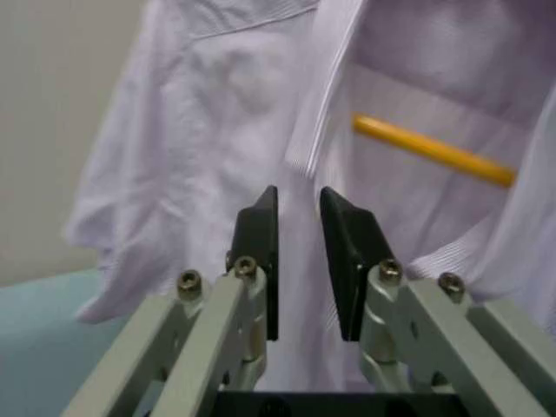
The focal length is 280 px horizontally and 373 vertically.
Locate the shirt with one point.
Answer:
[217,95]

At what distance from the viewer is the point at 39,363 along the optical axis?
461 mm

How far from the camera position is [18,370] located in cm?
44.3

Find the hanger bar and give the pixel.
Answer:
(434, 149)

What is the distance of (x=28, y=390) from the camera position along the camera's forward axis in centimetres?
45.5

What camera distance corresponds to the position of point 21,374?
1.463 feet
